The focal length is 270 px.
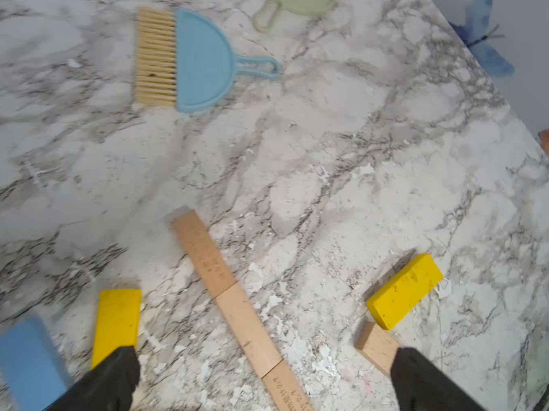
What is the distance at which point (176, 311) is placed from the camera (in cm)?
24.0

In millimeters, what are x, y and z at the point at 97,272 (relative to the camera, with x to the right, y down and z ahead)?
(-152, 54, 229)

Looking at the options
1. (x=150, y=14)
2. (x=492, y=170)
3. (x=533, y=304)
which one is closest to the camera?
(x=150, y=14)

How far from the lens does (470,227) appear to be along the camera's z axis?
354 millimetres

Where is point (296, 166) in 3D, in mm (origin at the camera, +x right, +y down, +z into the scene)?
(24, -41, 306)

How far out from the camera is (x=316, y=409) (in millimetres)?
255

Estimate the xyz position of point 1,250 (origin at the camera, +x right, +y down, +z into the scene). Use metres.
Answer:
(-0.223, 0.034, 0.213)

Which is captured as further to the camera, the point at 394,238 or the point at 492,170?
the point at 492,170

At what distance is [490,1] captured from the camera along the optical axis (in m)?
0.432

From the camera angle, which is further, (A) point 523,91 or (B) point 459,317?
(A) point 523,91

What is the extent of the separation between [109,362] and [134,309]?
153 millimetres

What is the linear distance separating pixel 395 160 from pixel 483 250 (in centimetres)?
15.1

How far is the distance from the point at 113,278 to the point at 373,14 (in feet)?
1.491

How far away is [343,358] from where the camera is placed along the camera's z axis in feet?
0.893

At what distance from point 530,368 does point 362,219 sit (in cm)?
25.5

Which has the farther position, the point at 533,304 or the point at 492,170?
the point at 492,170

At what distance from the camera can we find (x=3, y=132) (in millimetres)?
233

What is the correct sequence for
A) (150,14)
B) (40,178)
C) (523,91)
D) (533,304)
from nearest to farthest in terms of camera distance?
(40,178)
(150,14)
(533,304)
(523,91)

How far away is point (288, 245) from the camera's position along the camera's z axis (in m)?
0.283

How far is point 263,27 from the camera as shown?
33.8 cm

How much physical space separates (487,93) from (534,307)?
0.285 m

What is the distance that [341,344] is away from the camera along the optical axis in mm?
275

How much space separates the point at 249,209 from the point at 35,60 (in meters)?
0.248
